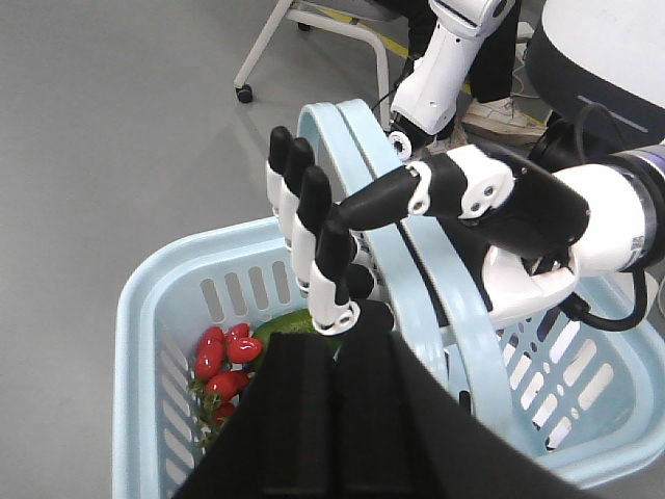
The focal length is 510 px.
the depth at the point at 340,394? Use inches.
Estimated at 3.5 inches.
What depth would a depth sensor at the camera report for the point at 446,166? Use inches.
I'd say 6.9 inches.
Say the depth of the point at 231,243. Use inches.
About 14.5 inches from the camera.
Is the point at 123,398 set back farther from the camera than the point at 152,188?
no
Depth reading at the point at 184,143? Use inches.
Depth: 59.5 inches.
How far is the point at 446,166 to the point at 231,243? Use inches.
They're about 8.9 inches apart.
